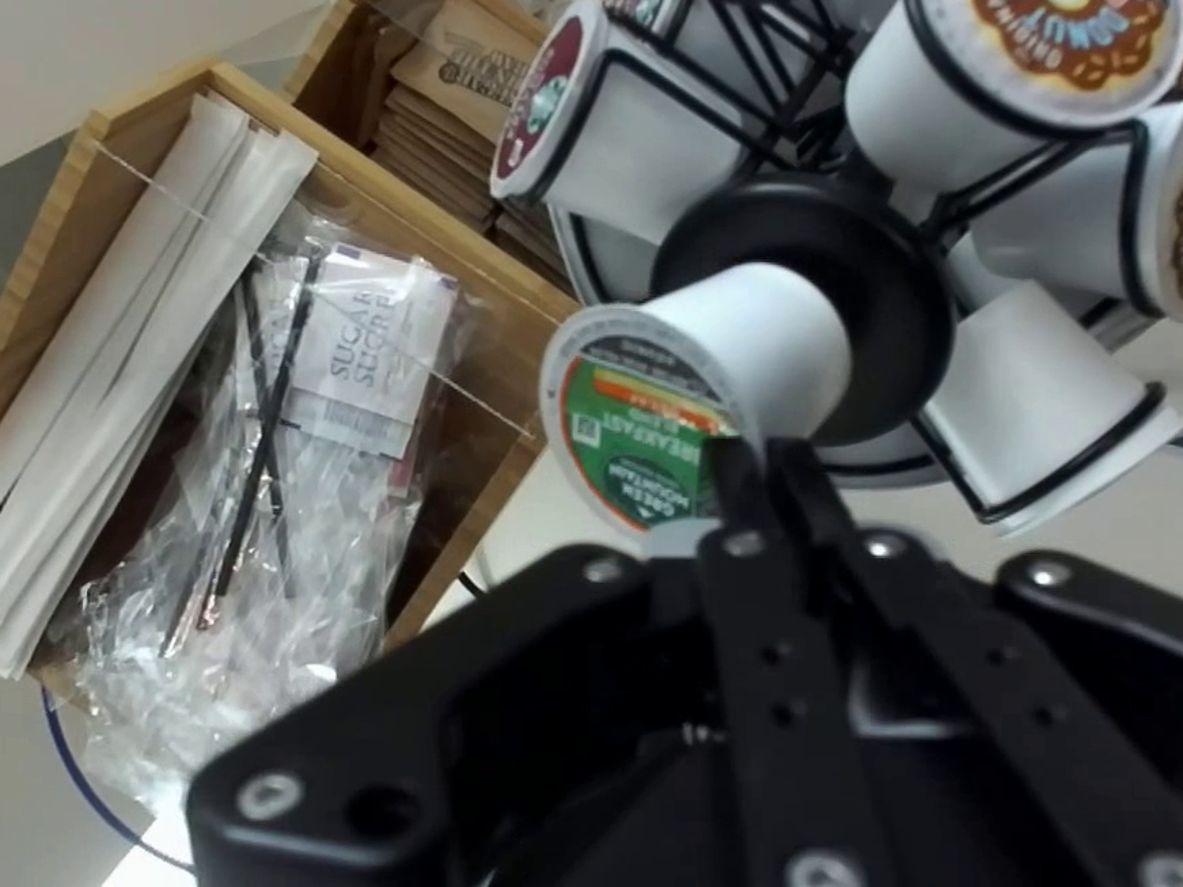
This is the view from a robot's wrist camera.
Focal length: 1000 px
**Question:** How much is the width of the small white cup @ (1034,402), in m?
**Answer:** 0.041

